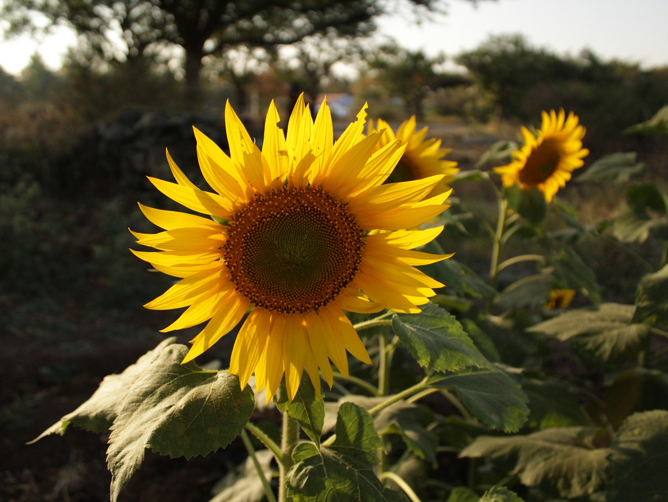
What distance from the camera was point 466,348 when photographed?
4.67ft

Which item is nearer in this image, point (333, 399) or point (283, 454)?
point (283, 454)

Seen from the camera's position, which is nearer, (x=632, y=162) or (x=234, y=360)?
(x=234, y=360)

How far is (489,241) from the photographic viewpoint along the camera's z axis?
8540mm

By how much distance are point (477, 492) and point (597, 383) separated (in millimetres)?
1715

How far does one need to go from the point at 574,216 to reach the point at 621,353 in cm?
102

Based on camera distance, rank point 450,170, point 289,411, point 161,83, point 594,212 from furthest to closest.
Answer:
1. point 161,83
2. point 594,212
3. point 450,170
4. point 289,411

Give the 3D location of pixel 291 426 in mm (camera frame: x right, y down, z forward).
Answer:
(-114, 472, 1562)

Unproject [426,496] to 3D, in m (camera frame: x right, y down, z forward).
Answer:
(0.46, 1.22, 2.88)

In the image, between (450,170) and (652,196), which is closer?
(450,170)

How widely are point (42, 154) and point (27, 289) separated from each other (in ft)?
15.0

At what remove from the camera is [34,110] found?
1282 centimetres

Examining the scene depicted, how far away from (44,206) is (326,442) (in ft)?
27.2

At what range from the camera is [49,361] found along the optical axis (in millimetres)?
4108

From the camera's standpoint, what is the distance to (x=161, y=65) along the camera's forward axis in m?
15.4

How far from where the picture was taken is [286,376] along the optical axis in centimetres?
136

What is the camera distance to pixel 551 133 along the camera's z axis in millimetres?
3128

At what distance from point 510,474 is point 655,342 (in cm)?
312

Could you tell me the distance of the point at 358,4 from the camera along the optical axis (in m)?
18.5

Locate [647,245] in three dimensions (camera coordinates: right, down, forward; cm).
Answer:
(385, -7, 713)

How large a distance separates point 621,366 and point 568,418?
961 mm

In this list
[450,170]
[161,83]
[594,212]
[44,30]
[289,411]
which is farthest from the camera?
[44,30]

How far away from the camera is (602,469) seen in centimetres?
212
